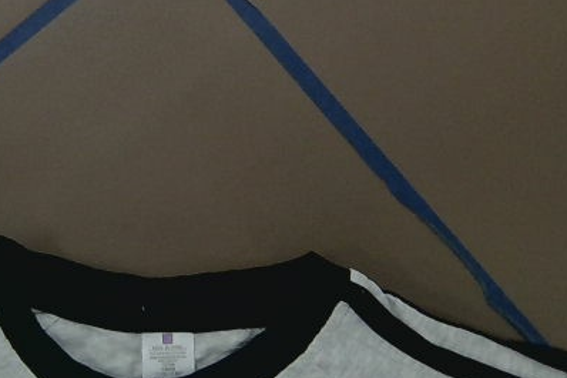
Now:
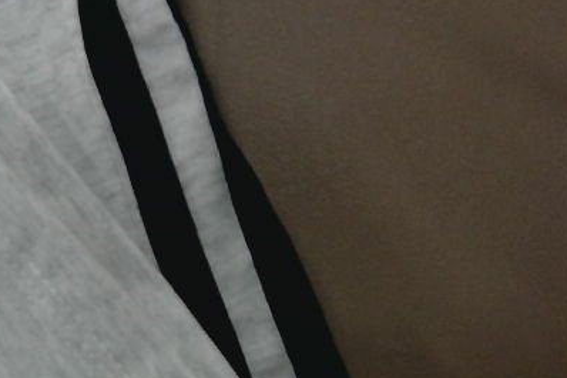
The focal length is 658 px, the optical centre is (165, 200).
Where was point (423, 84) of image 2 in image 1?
out of view
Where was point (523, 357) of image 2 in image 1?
out of view
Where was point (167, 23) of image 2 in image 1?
out of view
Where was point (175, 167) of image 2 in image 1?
out of view
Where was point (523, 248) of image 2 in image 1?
out of view
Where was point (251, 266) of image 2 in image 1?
out of view
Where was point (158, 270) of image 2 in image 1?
out of view
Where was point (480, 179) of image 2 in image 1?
out of view
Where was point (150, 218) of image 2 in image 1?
out of view
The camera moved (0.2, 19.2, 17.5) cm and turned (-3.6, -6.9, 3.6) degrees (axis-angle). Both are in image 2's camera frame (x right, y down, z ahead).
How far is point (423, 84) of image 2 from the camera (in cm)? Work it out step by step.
Same point in image 1: out of view, so can't triangulate
Depth ~ 14.2 cm
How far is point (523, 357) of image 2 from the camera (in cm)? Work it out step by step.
Same point in image 1: out of view, so can't triangulate
Depth ~ 13.6 cm
